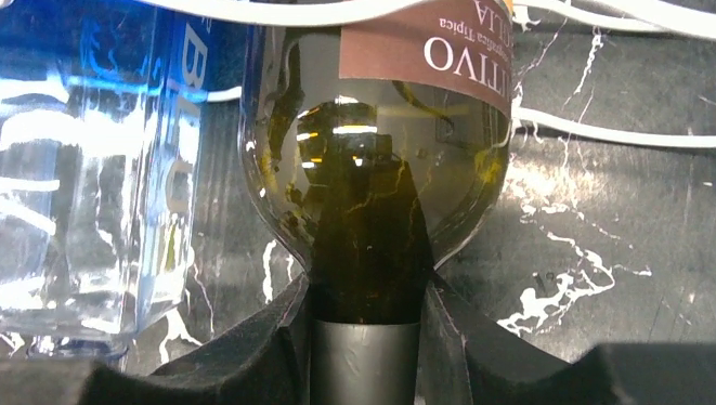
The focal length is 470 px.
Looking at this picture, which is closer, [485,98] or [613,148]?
[485,98]

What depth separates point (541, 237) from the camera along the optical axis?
0.591 ft

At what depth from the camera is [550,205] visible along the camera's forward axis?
18.0cm

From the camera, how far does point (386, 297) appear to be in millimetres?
116

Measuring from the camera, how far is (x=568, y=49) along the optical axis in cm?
18.0

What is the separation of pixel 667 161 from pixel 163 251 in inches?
7.42

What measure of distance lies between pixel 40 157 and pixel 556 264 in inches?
7.26

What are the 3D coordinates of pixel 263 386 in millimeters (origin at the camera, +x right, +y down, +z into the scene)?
(-15, 29, 72)

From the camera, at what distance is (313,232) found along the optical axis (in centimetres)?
11.3

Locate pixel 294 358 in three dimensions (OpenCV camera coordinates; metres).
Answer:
(-0.013, 0.032, 0.096)

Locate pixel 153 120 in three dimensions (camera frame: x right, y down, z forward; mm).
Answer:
(-68, -27, 159)

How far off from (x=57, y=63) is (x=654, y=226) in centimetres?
21.4

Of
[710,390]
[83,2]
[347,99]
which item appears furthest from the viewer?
[83,2]

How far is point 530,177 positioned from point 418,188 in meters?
0.092

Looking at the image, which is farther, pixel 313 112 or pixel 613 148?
pixel 613 148

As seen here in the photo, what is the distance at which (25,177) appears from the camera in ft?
0.505

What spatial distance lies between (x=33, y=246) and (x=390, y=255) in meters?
0.120

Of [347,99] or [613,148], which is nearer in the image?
[347,99]

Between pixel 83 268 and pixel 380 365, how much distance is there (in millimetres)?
106

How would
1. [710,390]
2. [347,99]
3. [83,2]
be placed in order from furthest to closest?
[83,2] → [347,99] → [710,390]

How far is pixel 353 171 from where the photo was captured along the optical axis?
4.14 inches

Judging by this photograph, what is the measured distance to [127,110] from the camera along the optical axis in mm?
156

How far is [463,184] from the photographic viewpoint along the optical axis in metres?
0.112
